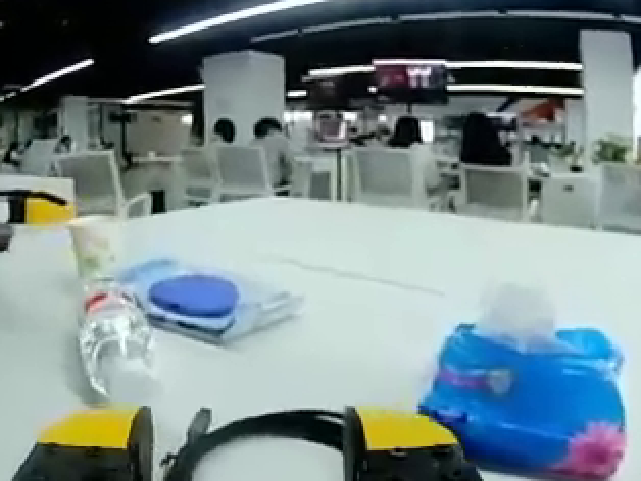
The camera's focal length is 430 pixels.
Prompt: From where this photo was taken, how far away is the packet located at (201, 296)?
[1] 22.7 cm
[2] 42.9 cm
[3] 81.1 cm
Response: 2

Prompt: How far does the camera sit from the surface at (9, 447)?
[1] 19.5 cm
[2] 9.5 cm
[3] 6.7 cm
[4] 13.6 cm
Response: 1

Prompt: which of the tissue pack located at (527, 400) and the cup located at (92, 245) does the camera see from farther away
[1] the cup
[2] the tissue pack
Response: 1

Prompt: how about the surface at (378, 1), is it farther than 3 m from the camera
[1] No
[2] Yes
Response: 2

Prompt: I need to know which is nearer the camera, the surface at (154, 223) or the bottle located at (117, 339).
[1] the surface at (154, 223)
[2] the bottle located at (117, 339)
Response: 2

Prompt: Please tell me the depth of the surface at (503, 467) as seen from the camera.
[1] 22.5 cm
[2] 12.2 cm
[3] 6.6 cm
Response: 1

